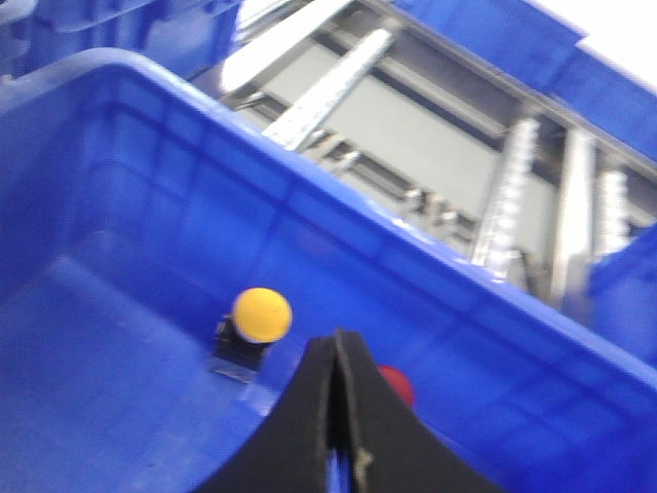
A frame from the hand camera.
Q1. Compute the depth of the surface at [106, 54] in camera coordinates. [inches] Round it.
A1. About 12in.

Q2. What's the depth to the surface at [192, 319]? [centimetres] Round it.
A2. About 38cm.

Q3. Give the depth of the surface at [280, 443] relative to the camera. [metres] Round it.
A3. About 0.07m.

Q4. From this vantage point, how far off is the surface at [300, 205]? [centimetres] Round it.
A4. About 31cm.

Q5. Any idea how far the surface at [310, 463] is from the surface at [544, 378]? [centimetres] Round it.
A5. About 29cm.

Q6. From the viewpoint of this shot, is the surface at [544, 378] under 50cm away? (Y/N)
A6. Y.

